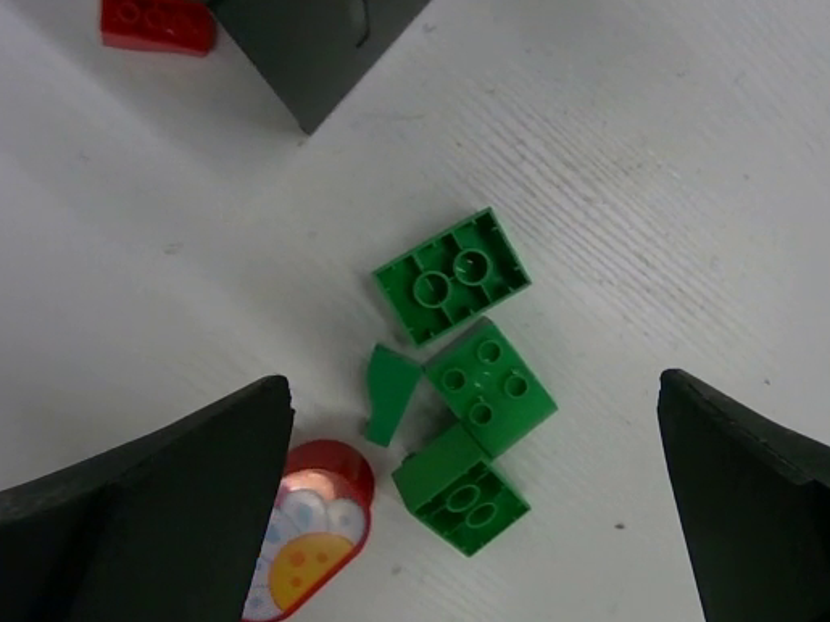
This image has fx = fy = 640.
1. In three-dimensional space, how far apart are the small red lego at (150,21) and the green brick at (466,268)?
13 centimetres
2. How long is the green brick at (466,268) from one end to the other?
5 centimetres
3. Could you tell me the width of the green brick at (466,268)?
3 centimetres
